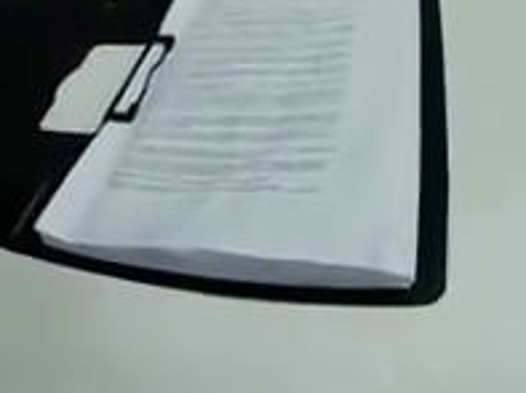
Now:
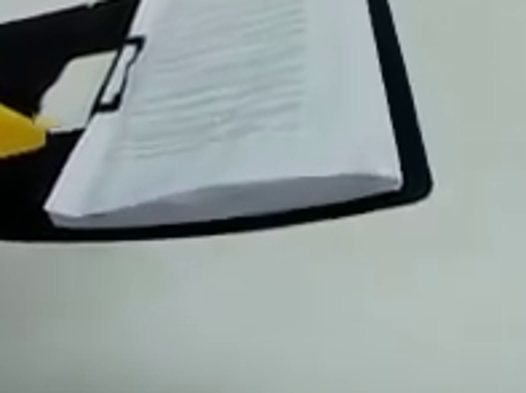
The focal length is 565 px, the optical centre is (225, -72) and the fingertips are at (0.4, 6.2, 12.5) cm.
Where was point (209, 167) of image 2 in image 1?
[214, 221]
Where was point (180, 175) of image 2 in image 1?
[181, 223]
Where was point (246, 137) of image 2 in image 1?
[259, 194]
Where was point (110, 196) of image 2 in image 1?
[105, 229]
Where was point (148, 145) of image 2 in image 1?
[155, 176]
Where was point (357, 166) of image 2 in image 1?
[367, 256]
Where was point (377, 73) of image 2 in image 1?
[415, 135]
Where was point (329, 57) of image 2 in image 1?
[367, 108]
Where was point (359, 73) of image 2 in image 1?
[394, 135]
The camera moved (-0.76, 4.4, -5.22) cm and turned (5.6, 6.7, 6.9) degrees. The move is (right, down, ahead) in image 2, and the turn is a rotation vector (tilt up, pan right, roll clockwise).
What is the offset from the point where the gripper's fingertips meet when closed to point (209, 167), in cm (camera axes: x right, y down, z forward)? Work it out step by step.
In image 1: (214, 221)
Lens distortion: too large to triangulate
Estimated depth ≈ 31.1 cm
Right of the camera ≈ -1.0 cm
Down from the camera ≈ 14.0 cm
Offset = (right, down, depth) - fingertips = (-1.0, 14.0, 31.1) - (0.4, 6.2, 12.5) = (-1.4, 7.8, 18.6) cm
Between the fingers? no
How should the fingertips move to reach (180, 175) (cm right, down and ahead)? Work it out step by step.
In image 1: (181, 223)
Lens distortion: too large to triangulate
Estimated depth ≈ 31.0 cm
Right of the camera ≈ -2.7 cm
Down from the camera ≈ 14.5 cm
Offset = (right, down, depth) - fingertips = (-2.7, 14.5, 31.0) - (0.4, 6.2, 12.5) = (-3.1, 8.3, 18.5) cm
Between the fingers? no
